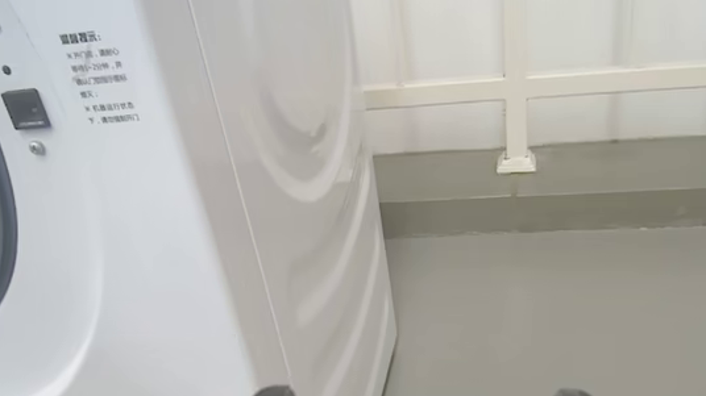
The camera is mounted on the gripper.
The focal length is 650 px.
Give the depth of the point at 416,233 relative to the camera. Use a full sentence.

Measured from the camera, the point at 416,233 is 124.4 centimeters away.

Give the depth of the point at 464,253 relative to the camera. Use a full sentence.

Measured from the camera, the point at 464,253 is 115.5 centimeters away.

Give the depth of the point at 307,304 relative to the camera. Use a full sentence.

Measured from the camera, the point at 307,304 is 53.8 centimeters away.

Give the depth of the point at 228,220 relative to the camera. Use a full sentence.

Measured from the camera, the point at 228,220 is 41.4 centimeters away.

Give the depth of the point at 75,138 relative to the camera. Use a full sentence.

Measured from the camera, the point at 75,138 is 38.1 centimeters away.

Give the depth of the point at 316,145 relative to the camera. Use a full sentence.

Measured from the camera, the point at 316,145 is 60.0 centimeters away.

